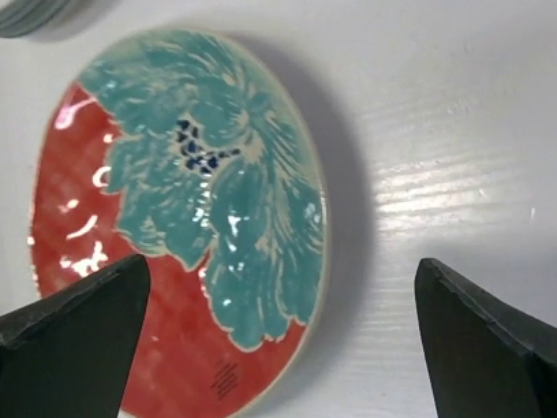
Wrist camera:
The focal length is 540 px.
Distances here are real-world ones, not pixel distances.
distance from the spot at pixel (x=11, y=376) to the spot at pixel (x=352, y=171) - 194 mm
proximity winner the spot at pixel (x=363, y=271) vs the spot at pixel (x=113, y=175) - the spot at pixel (x=363, y=271)
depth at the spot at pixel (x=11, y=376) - 84 mm
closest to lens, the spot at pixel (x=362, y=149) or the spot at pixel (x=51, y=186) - the spot at pixel (x=362, y=149)
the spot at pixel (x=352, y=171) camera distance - 257 mm
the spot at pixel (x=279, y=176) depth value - 260 mm
